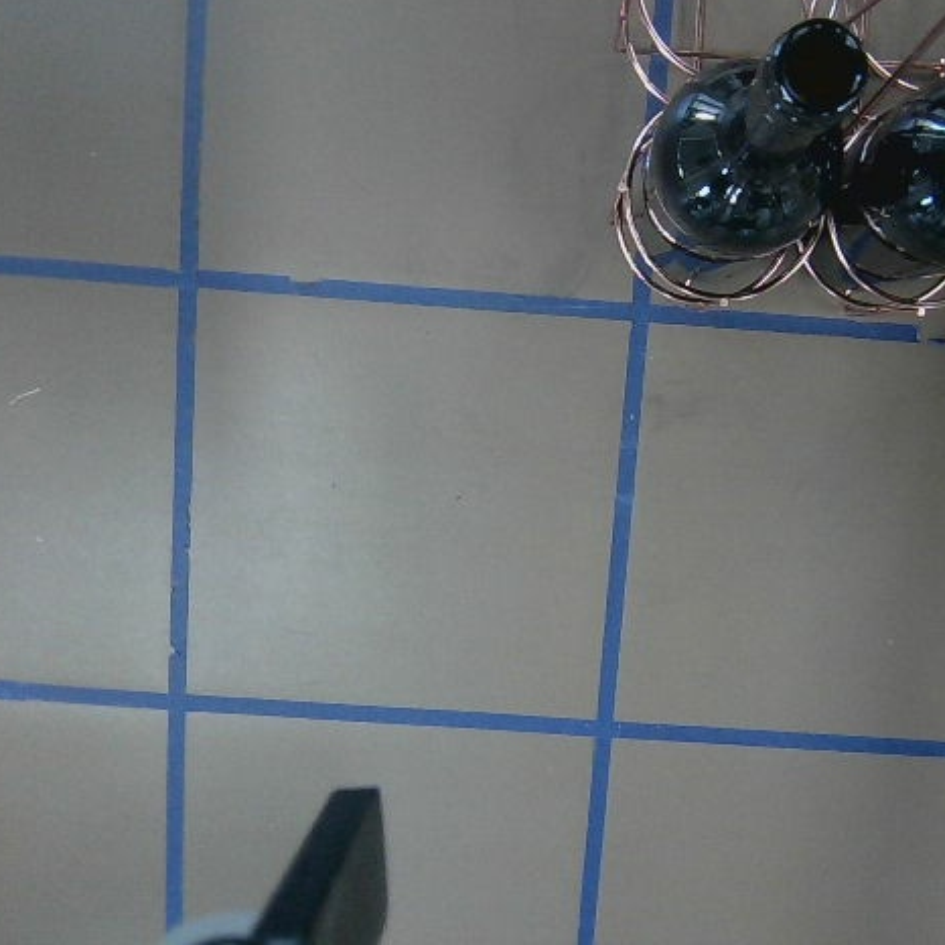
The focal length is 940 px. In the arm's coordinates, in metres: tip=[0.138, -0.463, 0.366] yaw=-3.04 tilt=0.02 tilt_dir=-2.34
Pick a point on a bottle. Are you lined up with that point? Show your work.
Bottle: pixel (743, 165)
Spot straight below the gripper: (605, 510)
Offset right in the picture ≈ 0.045 m
Offset up in the picture ≈ 0.147 m
Picture right, in the arm's axes = (cos(yaw), sin(yaw)) = (cos(-3.04), sin(-3.04)) = (-0.995, -0.101)
Picture up, in the arm's axes = (-sin(yaw), cos(yaw)) = (0.101, -0.995)
Move = offset right × picture right + offset up × picture up = 0.045 × (-0.995, -0.101) + 0.147 × (0.101, -0.995) = (-0.030, -0.151) m
Goal = tip + move = (0.138, -0.463) + (-0.030, -0.151) = (0.108, -0.614) m
Distance to move = √((-0.030)² + (-0.151)²) = 0.154 m
Lined up (within 0.02 m)? 0.154 ≥ 0.02, so no
